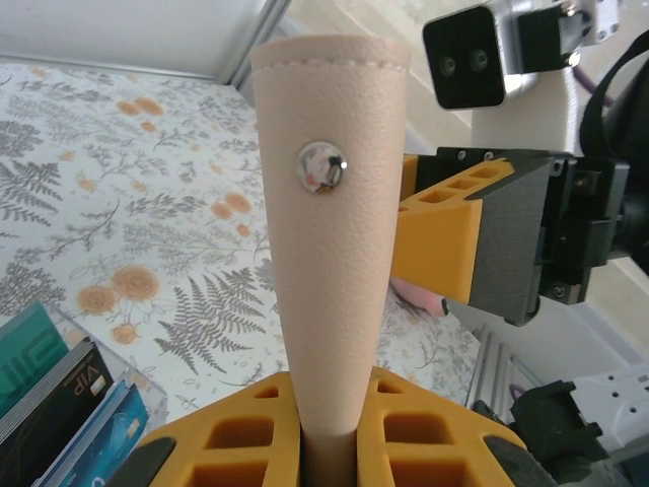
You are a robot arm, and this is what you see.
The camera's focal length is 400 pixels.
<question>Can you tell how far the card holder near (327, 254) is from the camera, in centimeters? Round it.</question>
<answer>The card holder near (327, 254) sits about 5 centimeters away.</answer>
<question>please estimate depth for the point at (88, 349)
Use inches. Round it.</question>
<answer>About 10 inches from the camera.</answer>
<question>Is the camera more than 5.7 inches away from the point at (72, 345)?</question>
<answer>yep</answer>
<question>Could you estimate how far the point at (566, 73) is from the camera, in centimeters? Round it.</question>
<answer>Around 16 centimeters.</answer>
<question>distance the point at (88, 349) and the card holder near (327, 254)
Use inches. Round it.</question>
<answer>Approximately 10 inches.</answer>
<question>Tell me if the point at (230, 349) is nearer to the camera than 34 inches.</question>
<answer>yep</answer>
